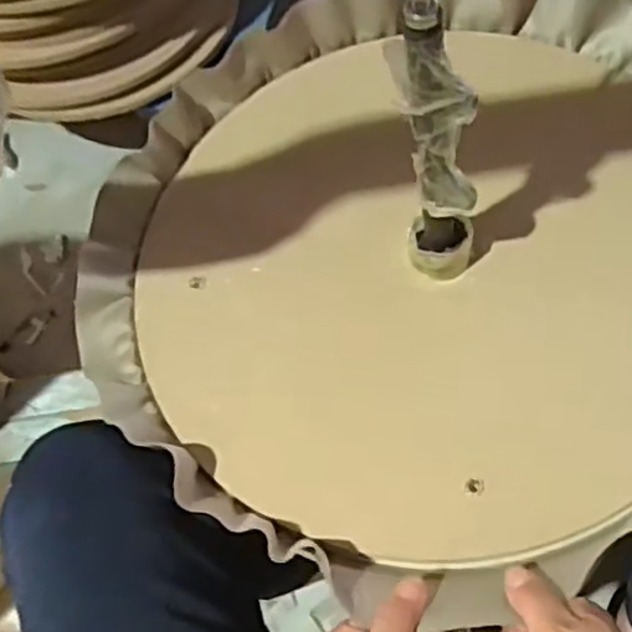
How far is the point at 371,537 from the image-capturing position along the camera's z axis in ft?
1.687

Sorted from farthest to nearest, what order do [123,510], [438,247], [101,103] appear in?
[101,103], [438,247], [123,510]

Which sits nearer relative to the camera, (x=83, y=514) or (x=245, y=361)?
(x=83, y=514)

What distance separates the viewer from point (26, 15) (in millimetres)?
1228

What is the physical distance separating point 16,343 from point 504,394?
3.390 ft

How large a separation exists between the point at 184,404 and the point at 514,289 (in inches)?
10.19

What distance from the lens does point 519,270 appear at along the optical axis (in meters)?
0.597

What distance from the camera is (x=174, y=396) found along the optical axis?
59.7 cm

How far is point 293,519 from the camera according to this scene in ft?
1.733

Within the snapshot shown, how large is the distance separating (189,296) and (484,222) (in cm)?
23.6

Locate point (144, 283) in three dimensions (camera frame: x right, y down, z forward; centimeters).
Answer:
(-12.6, -2.2, 64.7)

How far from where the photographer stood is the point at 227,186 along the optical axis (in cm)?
70.6

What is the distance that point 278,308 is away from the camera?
2.010 feet

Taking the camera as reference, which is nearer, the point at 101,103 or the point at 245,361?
the point at 245,361

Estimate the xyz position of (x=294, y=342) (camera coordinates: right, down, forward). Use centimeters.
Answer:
(-1.2, 2.1, 59.8)

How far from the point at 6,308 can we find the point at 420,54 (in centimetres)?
112.4

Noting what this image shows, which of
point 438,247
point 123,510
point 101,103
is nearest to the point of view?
point 123,510

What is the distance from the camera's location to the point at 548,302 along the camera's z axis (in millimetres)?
579

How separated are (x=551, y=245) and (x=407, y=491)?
0.227 m

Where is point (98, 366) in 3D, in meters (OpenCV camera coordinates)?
(-0.153, 0.041, 0.618)

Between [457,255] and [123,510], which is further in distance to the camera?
[457,255]

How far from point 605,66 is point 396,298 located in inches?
11.58

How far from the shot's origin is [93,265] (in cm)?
65.8
